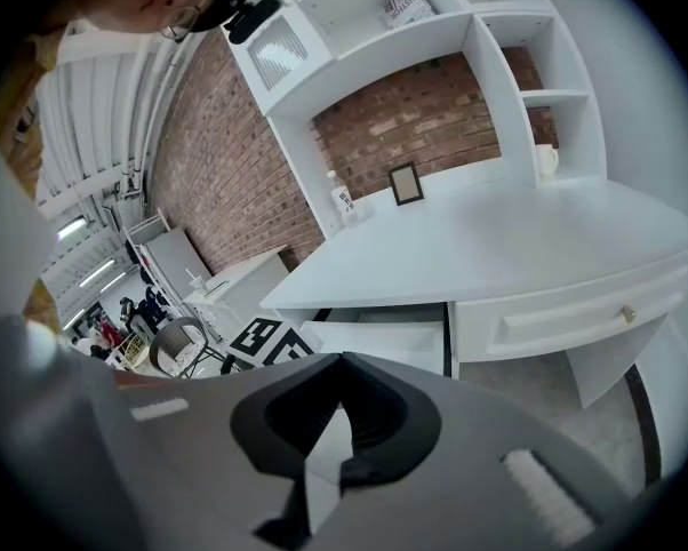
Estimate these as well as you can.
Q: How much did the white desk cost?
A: I can't tell the desk's price from a photo.
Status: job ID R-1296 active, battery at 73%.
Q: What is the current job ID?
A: R-1296
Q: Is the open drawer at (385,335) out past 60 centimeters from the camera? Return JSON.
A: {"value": false}
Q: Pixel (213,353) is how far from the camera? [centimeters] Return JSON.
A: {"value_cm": 123.3}
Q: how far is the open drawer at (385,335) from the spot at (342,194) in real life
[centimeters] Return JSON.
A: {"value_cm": 47.8}
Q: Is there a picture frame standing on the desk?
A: Yes, a small dark-edged frame is standing on the desk.
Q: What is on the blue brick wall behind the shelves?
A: The brick wall is reddish-brown, not blue.
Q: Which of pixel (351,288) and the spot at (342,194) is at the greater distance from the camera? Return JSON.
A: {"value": "spot at (342,194)"}
